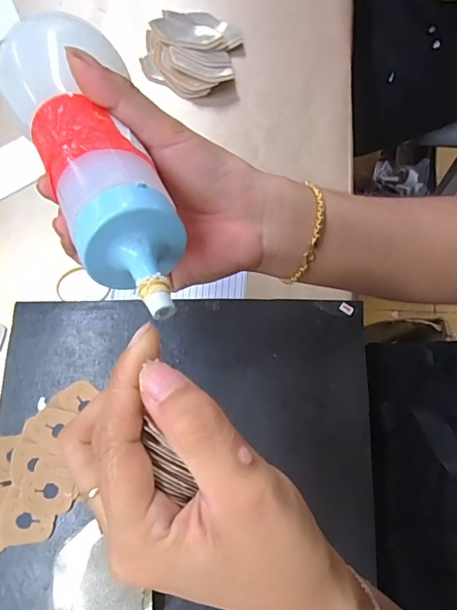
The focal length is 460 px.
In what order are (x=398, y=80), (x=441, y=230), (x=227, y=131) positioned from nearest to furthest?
(x=441, y=230) < (x=227, y=131) < (x=398, y=80)

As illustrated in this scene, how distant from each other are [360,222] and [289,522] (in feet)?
0.64

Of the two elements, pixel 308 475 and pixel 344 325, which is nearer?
pixel 308 475

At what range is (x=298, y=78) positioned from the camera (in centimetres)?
51.7

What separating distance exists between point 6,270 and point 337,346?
0.32 meters

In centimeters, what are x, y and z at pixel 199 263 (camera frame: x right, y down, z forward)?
(-1.5, -2.1, 25.8)

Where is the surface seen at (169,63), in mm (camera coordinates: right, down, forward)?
(-58, -243, 501)

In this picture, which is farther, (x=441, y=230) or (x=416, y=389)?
(x=416, y=389)

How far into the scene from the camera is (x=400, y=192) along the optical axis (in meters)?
1.03

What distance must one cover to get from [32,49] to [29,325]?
22.2cm

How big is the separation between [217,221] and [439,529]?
1.008 ft

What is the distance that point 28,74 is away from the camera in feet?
0.83

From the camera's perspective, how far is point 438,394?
382 mm

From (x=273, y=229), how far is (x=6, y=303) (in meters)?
0.29

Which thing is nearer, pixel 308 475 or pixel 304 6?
pixel 308 475

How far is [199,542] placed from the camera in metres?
0.14

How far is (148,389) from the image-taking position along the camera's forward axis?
0.15 metres

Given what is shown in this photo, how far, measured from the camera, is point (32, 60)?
0.25 metres

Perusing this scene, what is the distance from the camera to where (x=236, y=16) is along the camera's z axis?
1.762 feet

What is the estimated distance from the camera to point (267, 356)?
390mm

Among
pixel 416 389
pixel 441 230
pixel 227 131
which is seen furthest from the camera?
pixel 227 131

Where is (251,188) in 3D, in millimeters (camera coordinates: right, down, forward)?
(13, -60, 252)

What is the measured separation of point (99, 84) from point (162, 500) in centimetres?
18.8
